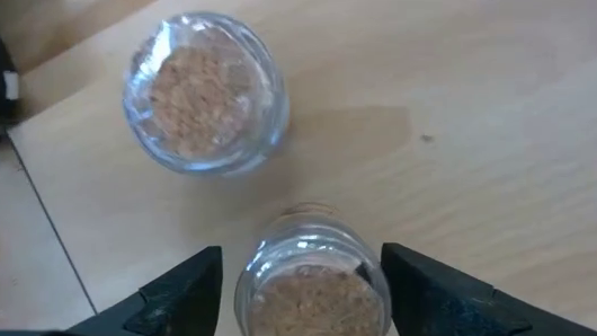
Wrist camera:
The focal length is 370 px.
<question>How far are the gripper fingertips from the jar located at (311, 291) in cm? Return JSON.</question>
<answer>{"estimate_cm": 3.2}</answer>
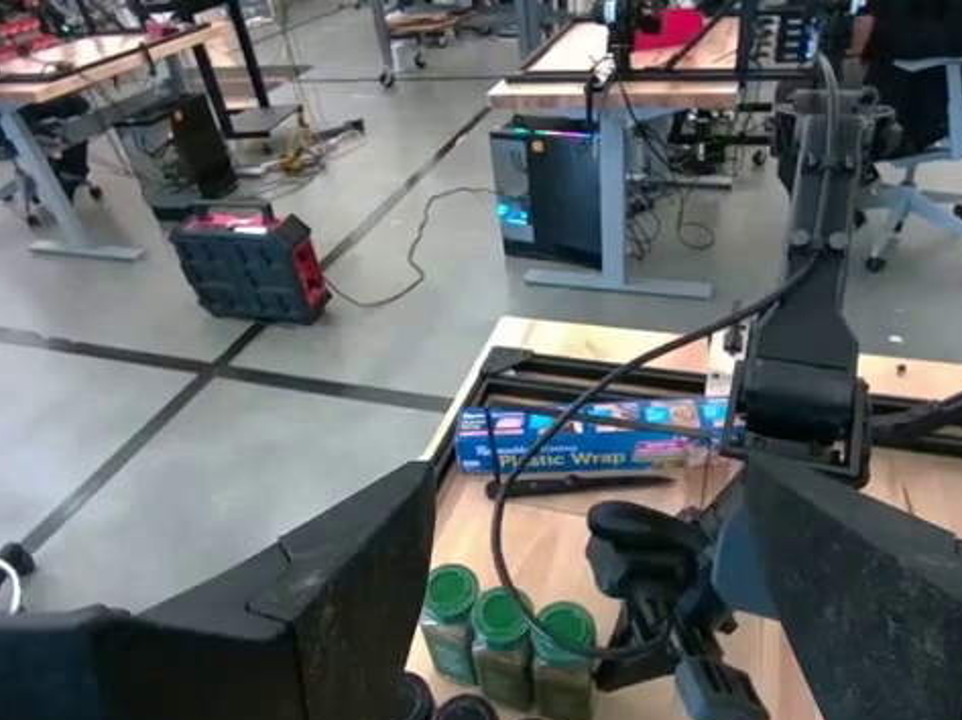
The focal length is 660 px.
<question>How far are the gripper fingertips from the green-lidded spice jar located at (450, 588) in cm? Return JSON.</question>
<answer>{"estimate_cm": 40.8}</answer>
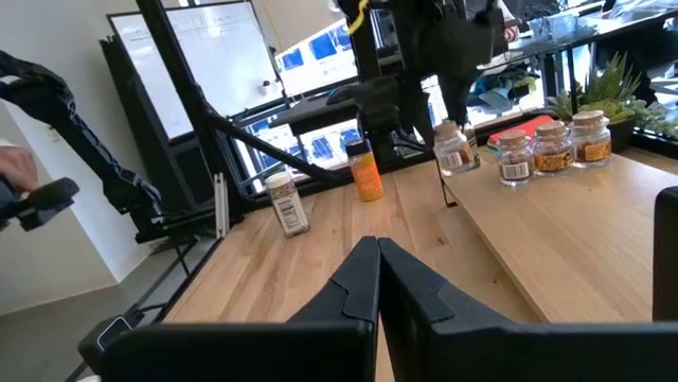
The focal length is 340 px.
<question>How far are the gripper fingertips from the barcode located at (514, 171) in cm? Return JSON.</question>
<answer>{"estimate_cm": 36.5}</answer>
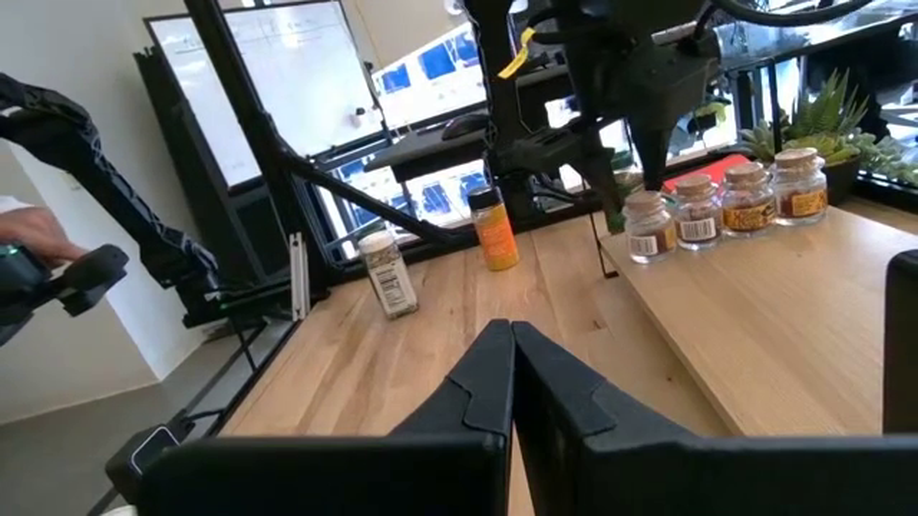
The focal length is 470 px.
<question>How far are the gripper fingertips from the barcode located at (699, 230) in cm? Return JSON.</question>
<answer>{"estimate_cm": 36.5}</answer>
